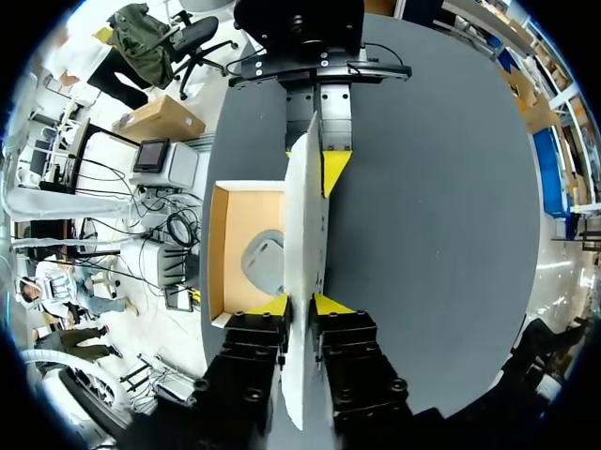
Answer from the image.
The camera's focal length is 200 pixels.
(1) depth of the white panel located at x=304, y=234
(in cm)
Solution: approx. 11.0 cm
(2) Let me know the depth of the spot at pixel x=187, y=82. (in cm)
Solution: approx. 119.6 cm
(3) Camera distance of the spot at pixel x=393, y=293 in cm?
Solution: approx. 24.2 cm
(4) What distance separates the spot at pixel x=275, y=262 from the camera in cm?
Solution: approx. 24.9 cm
